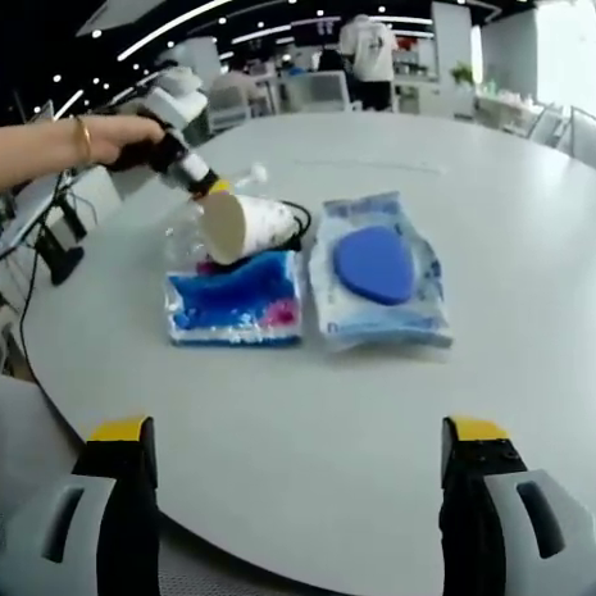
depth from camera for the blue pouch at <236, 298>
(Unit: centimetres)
24.8 centimetres.
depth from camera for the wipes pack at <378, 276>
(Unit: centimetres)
24.1 centimetres.
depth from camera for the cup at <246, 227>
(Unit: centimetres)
23.0 centimetres.
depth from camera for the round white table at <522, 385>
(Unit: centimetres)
15.5 centimetres.
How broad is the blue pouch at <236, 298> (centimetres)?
6.7 centimetres.
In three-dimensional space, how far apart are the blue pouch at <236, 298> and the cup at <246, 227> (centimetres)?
6.5 centimetres.
